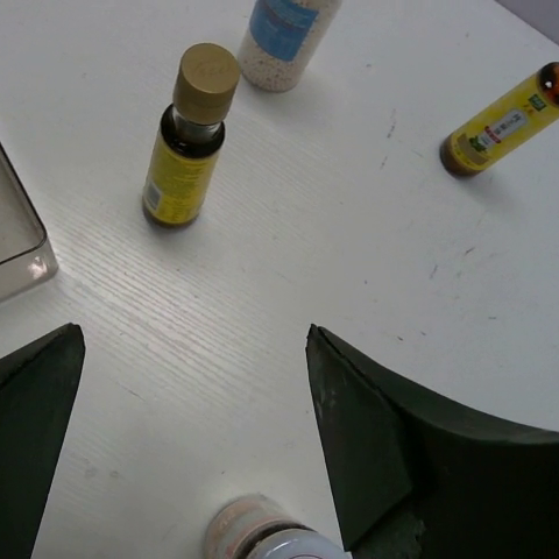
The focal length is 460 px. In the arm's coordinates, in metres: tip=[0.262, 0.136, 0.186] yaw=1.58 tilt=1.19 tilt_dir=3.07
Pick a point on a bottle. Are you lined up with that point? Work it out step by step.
Bottle: pixel (191, 134)
Going straight down, the gripper lands at: (153, 383)
Gap right in the image ≈ 0.005 m
Gap up in the image ≈ 0.119 m
Image right, in the arm's axes = (cos(yaw), sin(yaw)) = (cos(1.58), sin(1.58)) = (-0.009, 1.000)
Image up, in the arm's axes = (-sin(yaw), cos(yaw)) = (-1.000, -0.009)
Move = gap right × image right + gap up × image up = 0.005 × (-0.009, 1.000) + 0.119 × (-1.000, -0.009) = (-0.119, 0.004) m
Goal = tip + move = (0.262, 0.136) + (-0.119, 0.004) = (0.143, 0.140) m
Length of the move = √((-0.119)² + 0.004²) = 0.119 m
Lined up (within 0.02 m)? 0.119 ≥ 0.02, so no
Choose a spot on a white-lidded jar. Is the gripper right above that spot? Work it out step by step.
White-lidded jar: pixel (287, 29)
Going straight down, the gripper lands at: (153, 383)
Gap right in the image ≈ 0.079 m
Gap up in the image ≈ 0.249 m
Image right, in the arm's axes = (cos(yaw), sin(yaw)) = (cos(1.58), sin(1.58)) = (-0.009, 1.000)
Image up, in the arm's axes = (-sin(yaw), cos(yaw)) = (-1.000, -0.009)
Move = gap right × image right + gap up × image up = 0.079 × (-0.009, 1.000) + 0.249 × (-1.000, -0.009) = (-0.250, 0.077) m
Goal = tip + move = (0.262, 0.136) + (-0.250, 0.077) = (0.012, 0.213) m
Length of the move = √((-0.250)² + 0.077²) = 0.262 m
Lined up (within 0.02 m)? 0.262 ≥ 0.02, so no
